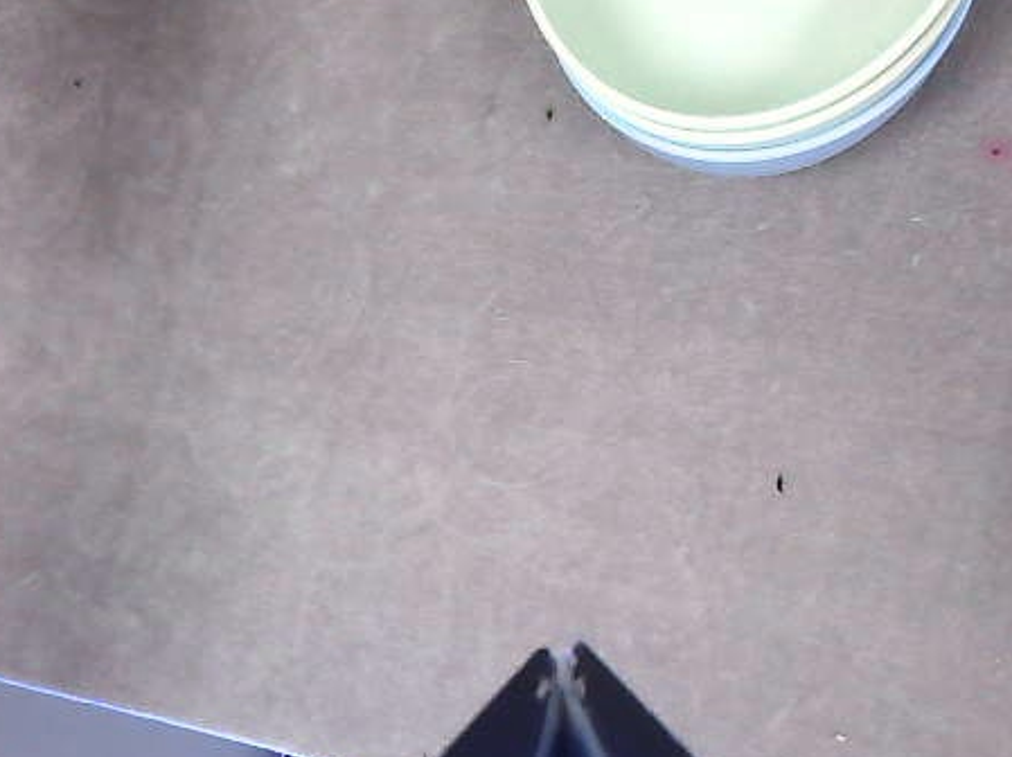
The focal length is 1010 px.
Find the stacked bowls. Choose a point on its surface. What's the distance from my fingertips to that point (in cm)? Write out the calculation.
Where the fingertips would meet: at (562, 674), depth ≈ 13.4 cm
Stacked bowls: at (749, 43), depth ≈ 36.6 cm
Forward = object depth − fingertip depth = 36.6 − 13.4 = 23.2 cm
Right of the fingertips ≈ 6.7 cm
Down from the fingertips ≈ -18.2 cm
Straight-line distance = √(forward² + right² + down²) = √(23.2² + 6.7² + (-18.2)²) = 30.2 cm
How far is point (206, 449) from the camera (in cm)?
40.8
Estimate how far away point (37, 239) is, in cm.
44.1
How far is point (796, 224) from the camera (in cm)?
36.1
